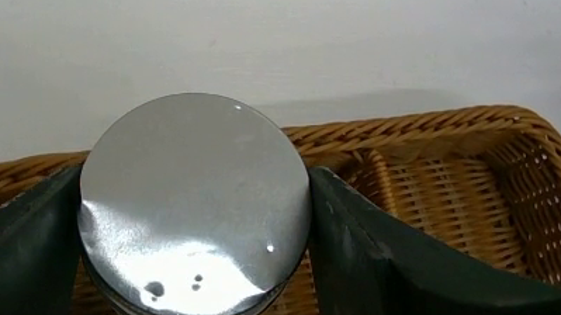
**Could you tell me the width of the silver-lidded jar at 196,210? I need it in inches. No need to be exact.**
The silver-lidded jar at 196,210 is approximately 2 in in width.

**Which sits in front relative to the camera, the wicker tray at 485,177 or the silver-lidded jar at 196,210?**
Checking the wicker tray at 485,177 against the silver-lidded jar at 196,210, the one with less depth is the silver-lidded jar.

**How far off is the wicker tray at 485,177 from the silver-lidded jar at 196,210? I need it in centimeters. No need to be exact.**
Measured in 3D, the distance from the silver-lidded jar at 196,210 to the wicker tray at 485,177 is 30 cm.

